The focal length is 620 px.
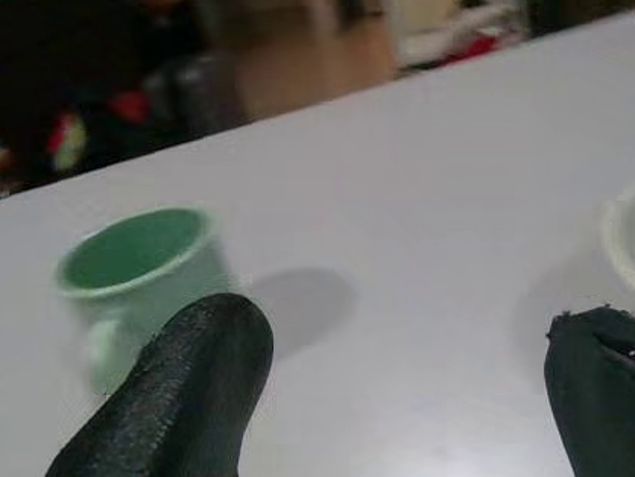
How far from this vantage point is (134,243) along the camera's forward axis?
14.03 inches

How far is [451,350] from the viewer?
0.318 meters

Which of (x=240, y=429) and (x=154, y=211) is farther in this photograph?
(x=154, y=211)

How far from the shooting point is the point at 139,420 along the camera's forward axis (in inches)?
2.60

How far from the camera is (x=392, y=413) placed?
29.1 centimetres

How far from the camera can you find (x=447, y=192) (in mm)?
457

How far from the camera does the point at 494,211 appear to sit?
418 mm

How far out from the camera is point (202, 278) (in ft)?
1.053

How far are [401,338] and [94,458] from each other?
0.284 meters

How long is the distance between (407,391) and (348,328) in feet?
0.208

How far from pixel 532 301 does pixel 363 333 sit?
9.4cm

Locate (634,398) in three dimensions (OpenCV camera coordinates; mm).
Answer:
(38, 19, 71)

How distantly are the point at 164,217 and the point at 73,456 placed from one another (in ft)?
0.960

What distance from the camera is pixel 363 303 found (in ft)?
1.217

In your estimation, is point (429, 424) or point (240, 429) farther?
point (429, 424)

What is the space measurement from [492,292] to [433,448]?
4.44 inches

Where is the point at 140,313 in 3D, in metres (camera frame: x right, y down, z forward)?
(-0.085, 0.037, 0.304)

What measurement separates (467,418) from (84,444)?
0.240 meters

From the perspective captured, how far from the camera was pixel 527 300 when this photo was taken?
333 mm

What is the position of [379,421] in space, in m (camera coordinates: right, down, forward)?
(0.029, 0.088, 0.289)
